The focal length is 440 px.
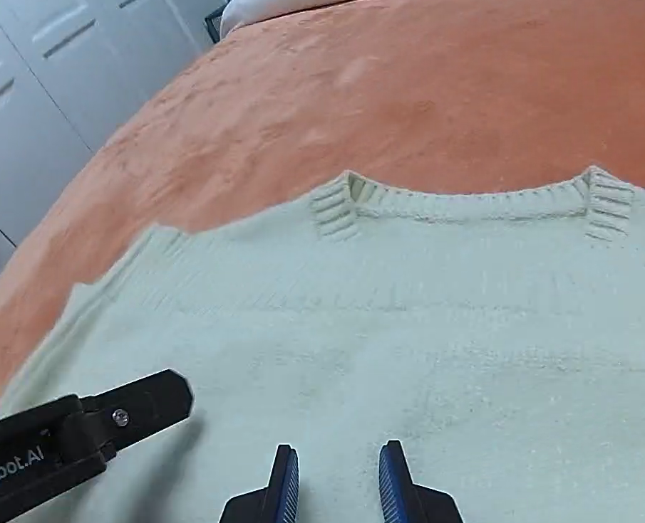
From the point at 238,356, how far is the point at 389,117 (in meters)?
0.250

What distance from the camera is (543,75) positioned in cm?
35.0

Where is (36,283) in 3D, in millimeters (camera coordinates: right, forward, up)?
(-309, 411, -8)

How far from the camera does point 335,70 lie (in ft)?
1.611

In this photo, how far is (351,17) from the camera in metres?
0.693

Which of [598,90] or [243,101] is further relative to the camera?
[243,101]

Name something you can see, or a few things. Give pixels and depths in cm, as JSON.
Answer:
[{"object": "orange bedspread", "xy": [475, 78], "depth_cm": 37.6}]

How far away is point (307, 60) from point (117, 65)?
1.112 metres

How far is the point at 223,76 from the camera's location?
0.651 m

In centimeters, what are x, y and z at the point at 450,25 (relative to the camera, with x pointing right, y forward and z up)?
(16.4, 52.0, 32.7)

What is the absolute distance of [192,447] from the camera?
0.174 metres

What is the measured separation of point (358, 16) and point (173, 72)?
112.9cm

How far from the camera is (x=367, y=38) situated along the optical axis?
1.843ft

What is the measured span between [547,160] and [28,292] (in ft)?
1.611

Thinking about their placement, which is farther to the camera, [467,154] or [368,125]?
[368,125]

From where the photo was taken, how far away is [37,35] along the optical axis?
1020mm

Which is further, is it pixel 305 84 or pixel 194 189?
pixel 305 84

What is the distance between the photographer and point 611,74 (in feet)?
1.071
